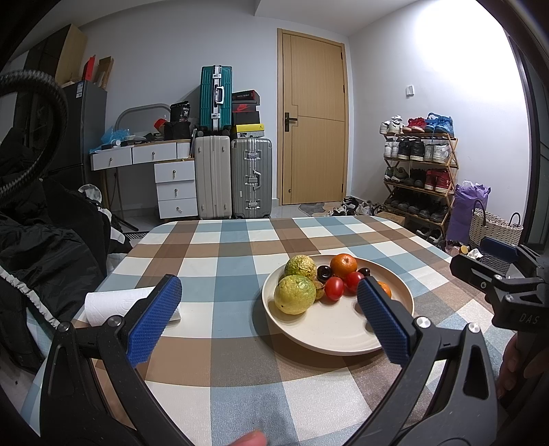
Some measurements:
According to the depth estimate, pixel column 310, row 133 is 251 centimeters from the camera.
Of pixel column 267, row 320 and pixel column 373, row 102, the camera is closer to pixel column 267, row 320.
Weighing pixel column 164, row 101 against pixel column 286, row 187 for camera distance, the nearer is pixel column 164, row 101.
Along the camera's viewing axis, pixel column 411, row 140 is 155 centimeters out.
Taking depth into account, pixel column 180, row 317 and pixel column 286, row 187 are 248 centimeters apart.
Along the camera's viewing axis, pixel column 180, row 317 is 24 centimeters out.
